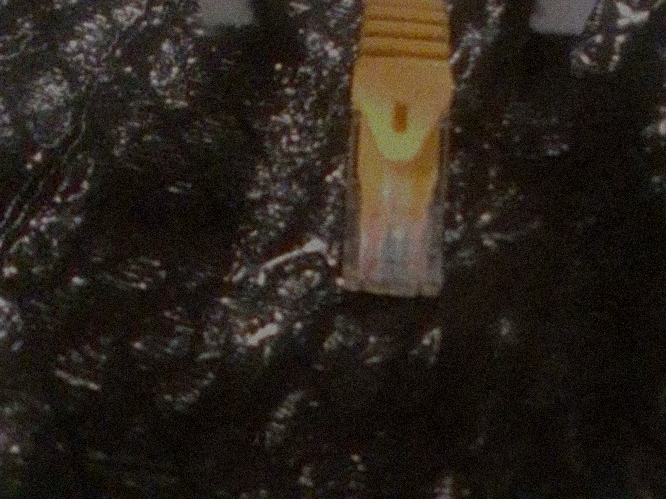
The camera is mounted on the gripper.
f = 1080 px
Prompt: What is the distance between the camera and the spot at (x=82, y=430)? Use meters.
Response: Relative to the camera, the spot at (x=82, y=430) sits at a depth of 0.121 m.

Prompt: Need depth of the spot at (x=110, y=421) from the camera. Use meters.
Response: Seen from the camera, the spot at (x=110, y=421) lies at a depth of 0.121 m.

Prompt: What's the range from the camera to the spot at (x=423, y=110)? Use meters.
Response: The spot at (x=423, y=110) sits 0.123 m from the camera.

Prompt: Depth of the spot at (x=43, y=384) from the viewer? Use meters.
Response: The spot at (x=43, y=384) appears at a camera distance of 0.125 m.

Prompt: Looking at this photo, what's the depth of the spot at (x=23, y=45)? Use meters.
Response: The camera is separated from the spot at (x=23, y=45) by 0.156 m.

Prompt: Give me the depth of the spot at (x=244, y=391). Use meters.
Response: The z-distance from the camera to the spot at (x=244, y=391) is 0.121 m.

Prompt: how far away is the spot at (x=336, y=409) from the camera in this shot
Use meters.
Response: Looking through the camera, the spot at (x=336, y=409) is about 0.119 m away.

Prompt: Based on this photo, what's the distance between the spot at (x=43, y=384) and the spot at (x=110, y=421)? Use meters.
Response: The vector from the spot at (x=43, y=384) to the spot at (x=110, y=421) has a length of 0.010 m.

